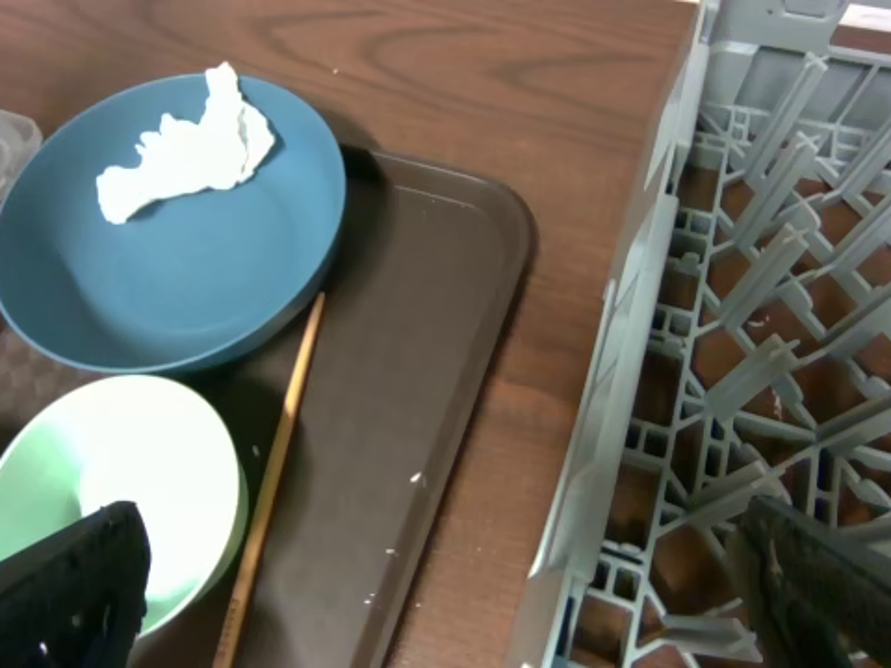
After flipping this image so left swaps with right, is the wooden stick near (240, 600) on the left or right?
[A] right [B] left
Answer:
[A] right
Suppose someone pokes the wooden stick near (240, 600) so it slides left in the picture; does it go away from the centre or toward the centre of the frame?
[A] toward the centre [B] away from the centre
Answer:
[B] away from the centre
